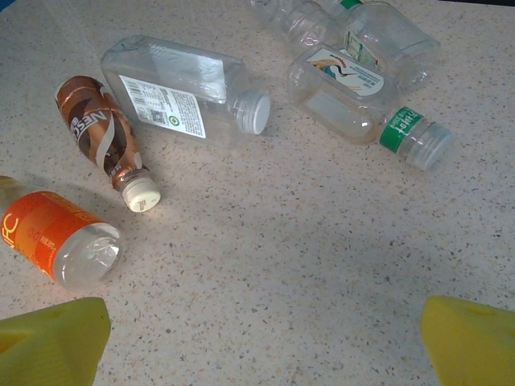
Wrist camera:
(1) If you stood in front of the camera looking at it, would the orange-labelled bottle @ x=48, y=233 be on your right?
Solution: yes
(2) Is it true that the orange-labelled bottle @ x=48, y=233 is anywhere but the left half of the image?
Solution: no
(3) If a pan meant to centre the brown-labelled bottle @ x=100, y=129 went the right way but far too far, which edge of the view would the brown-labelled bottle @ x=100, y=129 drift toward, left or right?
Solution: right
